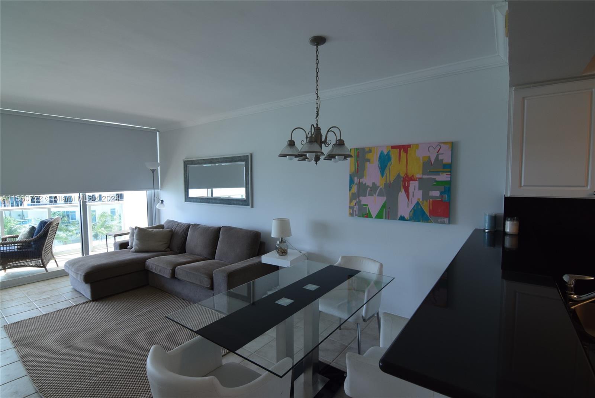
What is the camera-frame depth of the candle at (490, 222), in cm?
223.0
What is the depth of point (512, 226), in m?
2.107
